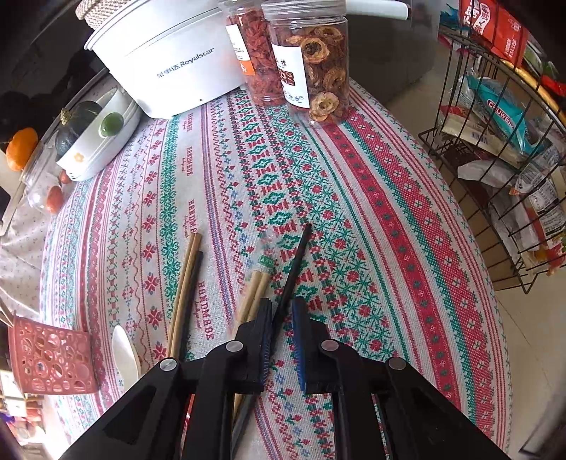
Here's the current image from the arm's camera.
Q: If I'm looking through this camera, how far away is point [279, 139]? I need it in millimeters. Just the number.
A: 172
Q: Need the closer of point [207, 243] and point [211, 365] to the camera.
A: point [211, 365]
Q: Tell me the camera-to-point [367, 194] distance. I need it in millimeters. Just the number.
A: 140
